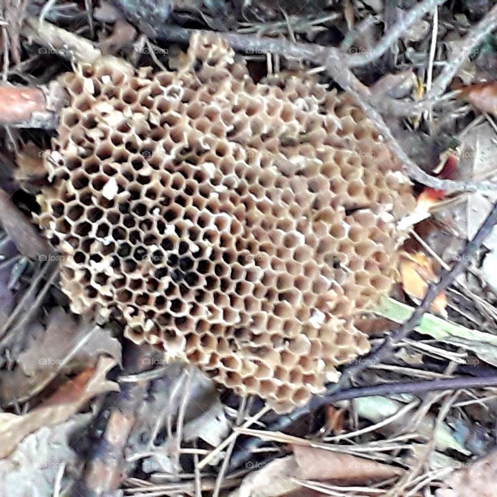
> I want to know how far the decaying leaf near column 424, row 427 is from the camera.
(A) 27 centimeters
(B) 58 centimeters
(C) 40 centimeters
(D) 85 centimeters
(A)
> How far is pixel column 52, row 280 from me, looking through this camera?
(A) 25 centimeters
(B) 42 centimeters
(A)
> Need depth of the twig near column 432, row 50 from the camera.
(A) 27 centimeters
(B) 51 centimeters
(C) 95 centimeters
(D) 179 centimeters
(A)
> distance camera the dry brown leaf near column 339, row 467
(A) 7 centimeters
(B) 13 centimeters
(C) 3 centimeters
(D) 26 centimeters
(D)
